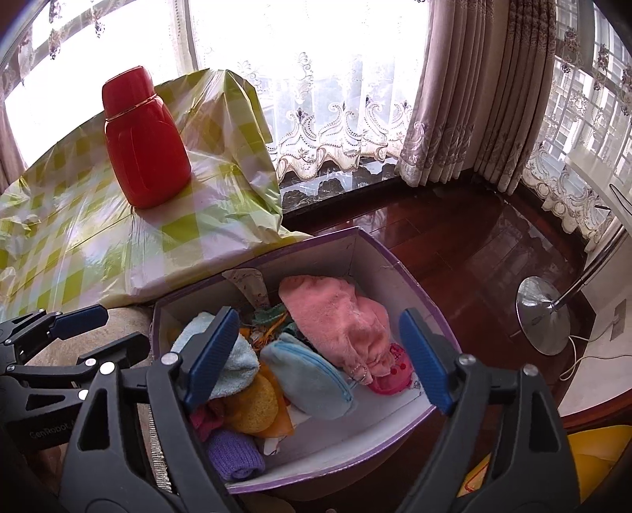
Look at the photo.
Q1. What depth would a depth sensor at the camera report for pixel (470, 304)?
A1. 95.2 cm.

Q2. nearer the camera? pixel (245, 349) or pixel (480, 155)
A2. Pixel (245, 349).

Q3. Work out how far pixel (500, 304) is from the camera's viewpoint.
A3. 94.9 cm.

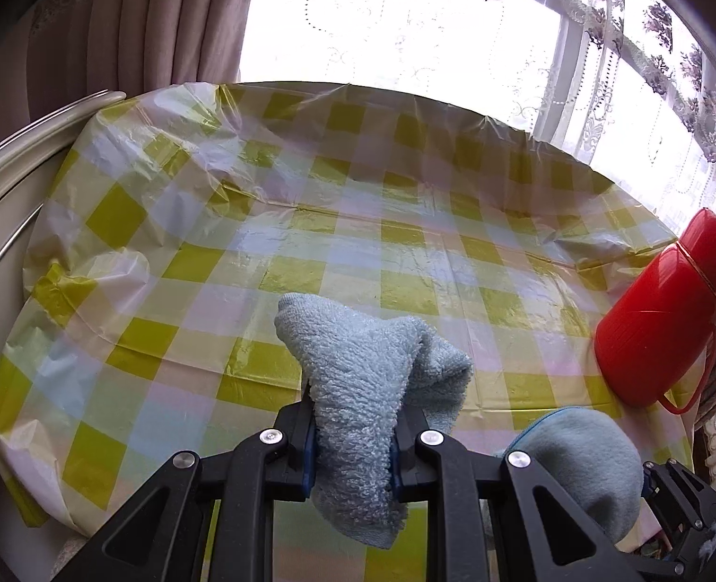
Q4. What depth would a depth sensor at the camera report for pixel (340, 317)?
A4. 11.4 cm.

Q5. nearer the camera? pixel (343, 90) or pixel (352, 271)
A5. Pixel (352, 271).

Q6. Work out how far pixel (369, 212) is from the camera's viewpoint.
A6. 38.6 cm.

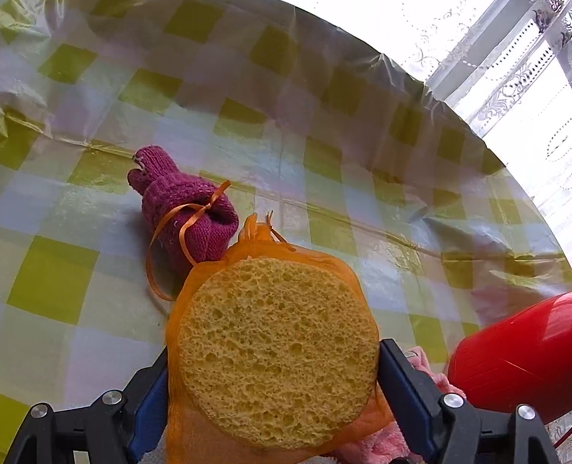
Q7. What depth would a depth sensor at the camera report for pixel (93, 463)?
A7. 3.7 cm.

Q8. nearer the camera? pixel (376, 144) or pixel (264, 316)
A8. Pixel (264, 316).

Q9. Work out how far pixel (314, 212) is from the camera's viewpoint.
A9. 29.1 cm.

